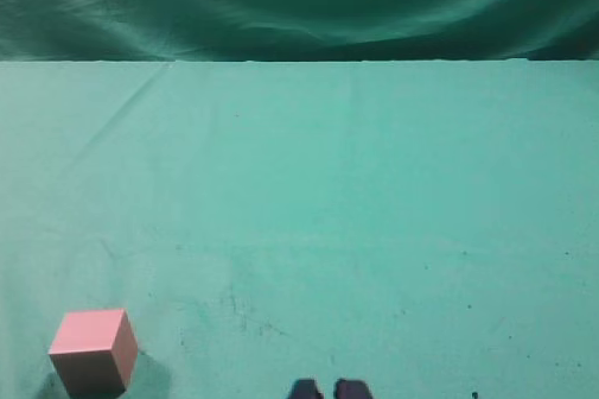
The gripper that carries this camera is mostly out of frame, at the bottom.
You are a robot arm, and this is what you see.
<question>Is the target, the cube at pixel (94, 349), left or right of where the fingers are? Reply in plain English.</question>
<answer>Confirmed: left.</answer>
<question>How far ahead, along the approach direction, is the cube at pixel (94, 349) from the gripper fingers, in m? Reply in plain English.</question>
<answer>The cube at pixel (94, 349): 0.140 meters.</answer>
